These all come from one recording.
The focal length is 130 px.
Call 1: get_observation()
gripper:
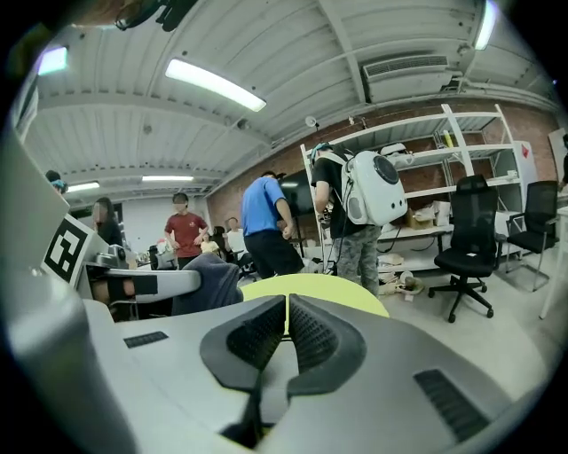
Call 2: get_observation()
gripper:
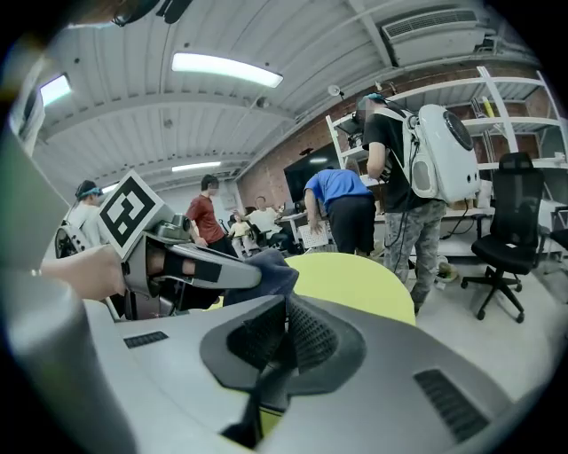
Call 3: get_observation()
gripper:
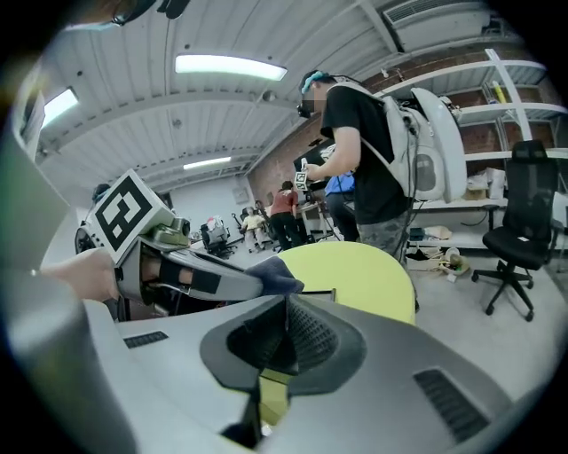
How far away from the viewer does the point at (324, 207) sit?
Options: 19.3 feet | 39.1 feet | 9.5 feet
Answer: 9.5 feet
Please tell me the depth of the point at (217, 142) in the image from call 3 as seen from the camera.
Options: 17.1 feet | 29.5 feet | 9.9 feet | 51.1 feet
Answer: 9.9 feet
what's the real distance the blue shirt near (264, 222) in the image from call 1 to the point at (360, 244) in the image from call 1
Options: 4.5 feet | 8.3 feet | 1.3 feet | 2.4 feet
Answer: 2.4 feet
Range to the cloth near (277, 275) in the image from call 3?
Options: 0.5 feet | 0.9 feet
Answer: 0.5 feet
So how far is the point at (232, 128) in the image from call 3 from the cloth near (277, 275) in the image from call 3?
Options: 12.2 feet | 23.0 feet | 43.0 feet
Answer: 12.2 feet
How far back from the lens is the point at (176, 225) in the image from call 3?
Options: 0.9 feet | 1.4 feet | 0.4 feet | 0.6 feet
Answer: 0.4 feet
